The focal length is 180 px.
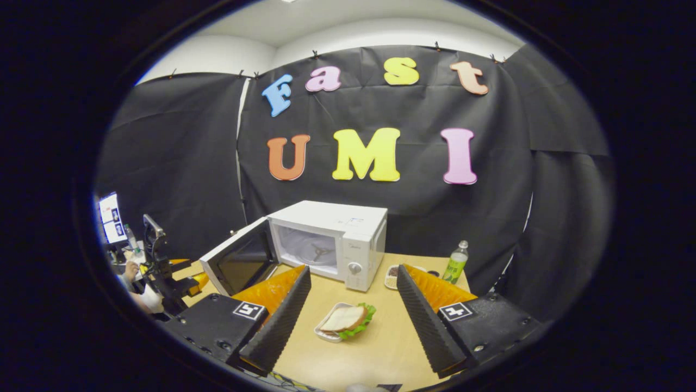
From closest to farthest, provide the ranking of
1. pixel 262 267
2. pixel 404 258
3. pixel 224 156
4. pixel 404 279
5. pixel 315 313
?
pixel 404 279 < pixel 315 313 < pixel 262 267 < pixel 404 258 < pixel 224 156

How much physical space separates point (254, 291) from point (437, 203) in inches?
34.16

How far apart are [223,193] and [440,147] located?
1.42 m

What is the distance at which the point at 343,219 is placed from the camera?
0.63 meters

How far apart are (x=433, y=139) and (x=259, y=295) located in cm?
90.5

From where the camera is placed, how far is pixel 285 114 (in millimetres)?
980

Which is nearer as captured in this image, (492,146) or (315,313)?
(315,313)

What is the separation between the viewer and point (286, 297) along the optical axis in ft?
0.29

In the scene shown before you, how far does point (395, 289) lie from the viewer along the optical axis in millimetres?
526

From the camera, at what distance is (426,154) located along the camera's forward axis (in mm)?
772

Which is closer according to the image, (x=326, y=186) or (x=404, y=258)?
(x=404, y=258)

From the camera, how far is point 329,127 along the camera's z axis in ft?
2.97

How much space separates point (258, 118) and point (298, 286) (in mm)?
1393

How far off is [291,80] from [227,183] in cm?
97.3

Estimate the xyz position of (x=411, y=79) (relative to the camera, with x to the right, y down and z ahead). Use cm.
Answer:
(34.0, -75.3, 69.5)

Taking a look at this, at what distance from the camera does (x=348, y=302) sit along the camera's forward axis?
47.3 cm

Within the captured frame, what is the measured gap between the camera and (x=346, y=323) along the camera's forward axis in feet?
0.95

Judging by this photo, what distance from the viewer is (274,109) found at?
1.00 m

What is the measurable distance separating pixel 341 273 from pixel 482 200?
0.77m

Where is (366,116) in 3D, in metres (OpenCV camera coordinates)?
(0.088, -0.507, 0.827)

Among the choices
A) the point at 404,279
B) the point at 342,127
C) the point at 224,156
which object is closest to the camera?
the point at 404,279

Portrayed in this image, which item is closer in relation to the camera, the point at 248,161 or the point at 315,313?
the point at 315,313

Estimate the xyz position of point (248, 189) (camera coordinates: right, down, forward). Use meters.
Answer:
(-0.791, -0.099, 1.203)
